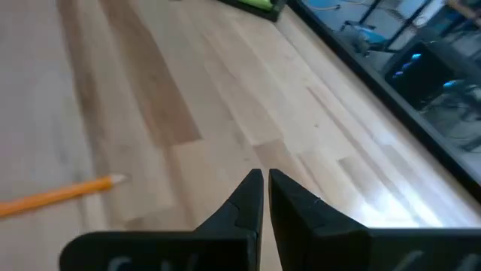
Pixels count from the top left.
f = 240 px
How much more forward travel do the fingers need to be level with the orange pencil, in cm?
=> 2.0 centimetres
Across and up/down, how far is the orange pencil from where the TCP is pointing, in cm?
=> Left by 14.4 centimetres, down by 3.2 centimetres
